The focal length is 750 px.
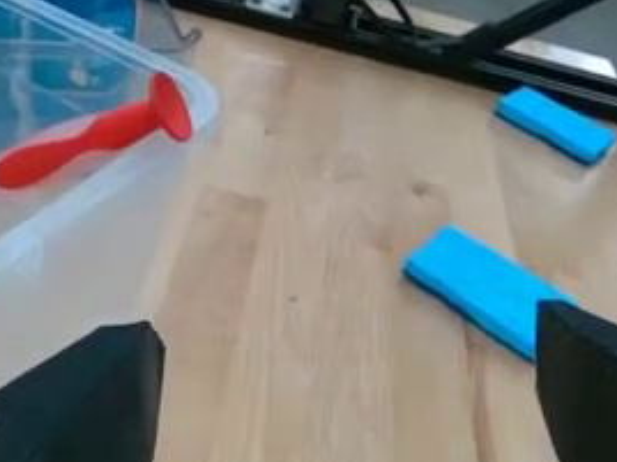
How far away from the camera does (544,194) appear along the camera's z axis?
63.9cm

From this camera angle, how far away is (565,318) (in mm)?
99

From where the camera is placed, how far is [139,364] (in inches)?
3.61

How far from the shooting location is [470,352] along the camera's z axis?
0.467m

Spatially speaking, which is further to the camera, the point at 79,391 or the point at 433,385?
the point at 433,385

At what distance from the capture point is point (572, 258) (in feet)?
1.893

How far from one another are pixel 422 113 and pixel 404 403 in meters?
0.347

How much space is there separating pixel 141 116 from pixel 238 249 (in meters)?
0.199

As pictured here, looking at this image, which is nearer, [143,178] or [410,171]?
[143,178]

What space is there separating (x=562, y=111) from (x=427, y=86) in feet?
0.438

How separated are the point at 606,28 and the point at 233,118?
3096mm

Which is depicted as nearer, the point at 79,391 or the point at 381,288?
the point at 79,391

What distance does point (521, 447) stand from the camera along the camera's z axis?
16.56 inches

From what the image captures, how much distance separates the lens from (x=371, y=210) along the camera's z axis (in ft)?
1.837

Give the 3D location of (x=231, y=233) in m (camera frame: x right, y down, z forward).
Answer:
(-0.052, 0.001, 0.500)

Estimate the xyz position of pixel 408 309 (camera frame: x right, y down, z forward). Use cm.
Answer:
(6.3, 5.0, 48.6)

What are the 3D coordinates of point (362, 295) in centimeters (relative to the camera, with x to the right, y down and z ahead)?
(3.4, 4.1, 48.5)

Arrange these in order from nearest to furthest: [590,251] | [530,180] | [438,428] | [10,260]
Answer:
[10,260] < [438,428] < [590,251] < [530,180]

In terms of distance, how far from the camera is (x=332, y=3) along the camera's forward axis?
0.755 meters

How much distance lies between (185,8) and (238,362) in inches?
18.04

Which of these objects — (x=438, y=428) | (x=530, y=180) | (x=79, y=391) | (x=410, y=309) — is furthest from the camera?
(x=530, y=180)

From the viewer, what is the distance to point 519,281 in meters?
0.508

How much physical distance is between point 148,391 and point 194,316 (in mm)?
341
